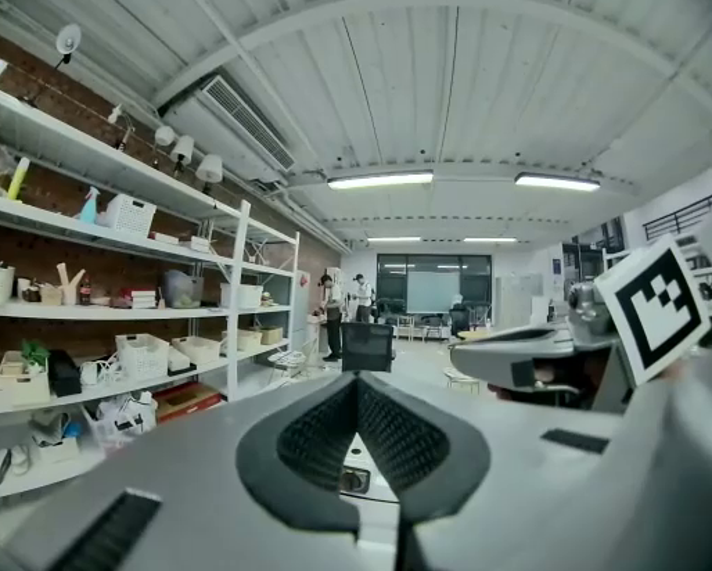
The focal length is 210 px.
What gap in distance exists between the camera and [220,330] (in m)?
2.168

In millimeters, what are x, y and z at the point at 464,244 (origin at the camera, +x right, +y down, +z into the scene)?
(2950, -1079, 5259)

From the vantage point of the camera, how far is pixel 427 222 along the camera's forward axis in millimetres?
4261

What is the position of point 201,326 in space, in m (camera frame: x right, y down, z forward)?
(-1.629, 0.456, 1.904)

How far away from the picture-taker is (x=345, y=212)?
13.676 ft

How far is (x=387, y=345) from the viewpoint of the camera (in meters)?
1.930

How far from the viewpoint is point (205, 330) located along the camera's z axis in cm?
196.4

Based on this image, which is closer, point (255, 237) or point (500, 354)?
point (500, 354)

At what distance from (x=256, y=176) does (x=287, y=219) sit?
130.4cm

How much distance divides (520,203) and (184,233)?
4887mm

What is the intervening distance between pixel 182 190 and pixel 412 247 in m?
5.303

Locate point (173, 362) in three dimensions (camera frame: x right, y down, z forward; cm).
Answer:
(-121.6, 54.0, 110.2)

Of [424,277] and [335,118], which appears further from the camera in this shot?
[424,277]

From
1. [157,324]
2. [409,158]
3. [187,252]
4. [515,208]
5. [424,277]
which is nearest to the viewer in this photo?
[187,252]

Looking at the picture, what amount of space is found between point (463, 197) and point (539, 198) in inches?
54.18

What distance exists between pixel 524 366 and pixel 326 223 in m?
4.900

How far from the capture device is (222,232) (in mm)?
2157

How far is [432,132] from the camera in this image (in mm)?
1817

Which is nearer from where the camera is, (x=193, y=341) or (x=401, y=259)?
(x=193, y=341)

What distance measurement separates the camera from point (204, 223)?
6.039 feet

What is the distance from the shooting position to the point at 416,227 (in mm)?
4459

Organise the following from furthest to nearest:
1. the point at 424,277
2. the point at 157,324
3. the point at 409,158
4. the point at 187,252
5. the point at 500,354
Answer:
the point at 424,277, the point at 409,158, the point at 157,324, the point at 187,252, the point at 500,354

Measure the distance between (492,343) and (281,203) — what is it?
3255 mm
